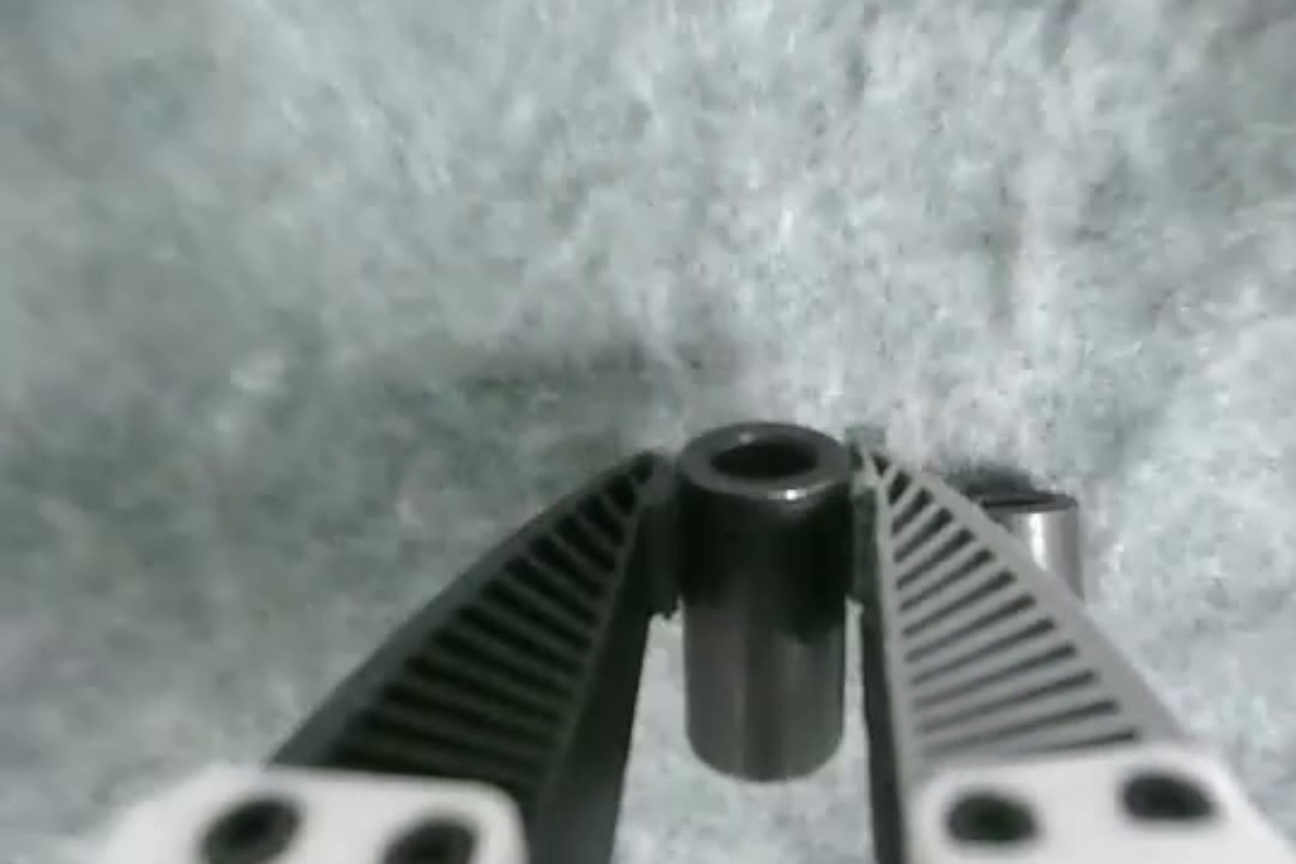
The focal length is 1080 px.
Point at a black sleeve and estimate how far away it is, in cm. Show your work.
Location: (764, 627)
Endpoints: (764, 423), (764, 781)
Span in the image = 781 - 423 = 358 px
Physical span ≈ 4.0 cm
Depth = focal length * physical span / span in the image = 1080 * 4.0 / 358 = 12.1 cm
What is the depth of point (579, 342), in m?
0.15
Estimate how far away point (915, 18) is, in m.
0.15
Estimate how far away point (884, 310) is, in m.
0.15
